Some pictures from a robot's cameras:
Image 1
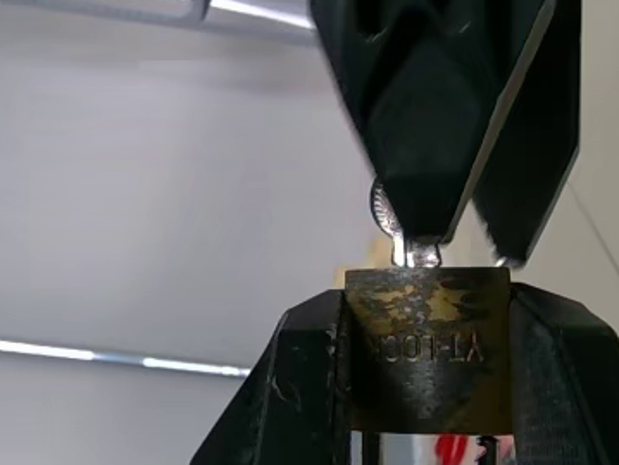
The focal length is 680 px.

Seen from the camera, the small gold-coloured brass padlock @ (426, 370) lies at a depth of 9.3 centimetres.
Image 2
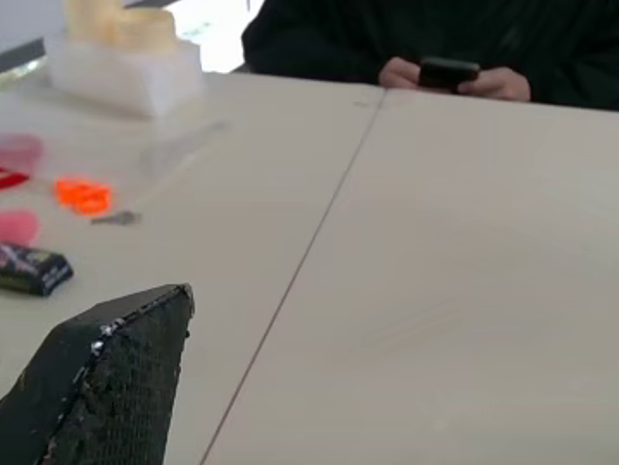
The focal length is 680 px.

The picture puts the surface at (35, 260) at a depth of 41.0 centimetres.
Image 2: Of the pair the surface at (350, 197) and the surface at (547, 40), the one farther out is the surface at (547, 40).
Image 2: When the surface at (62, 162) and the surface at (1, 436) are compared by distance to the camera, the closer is the surface at (1, 436).
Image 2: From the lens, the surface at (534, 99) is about 92.0 centimetres away.
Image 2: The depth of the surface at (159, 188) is 52.1 centimetres.
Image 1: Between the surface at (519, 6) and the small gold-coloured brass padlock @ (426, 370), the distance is 4.9 centimetres.
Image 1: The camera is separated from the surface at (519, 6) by 8.2 centimetres.
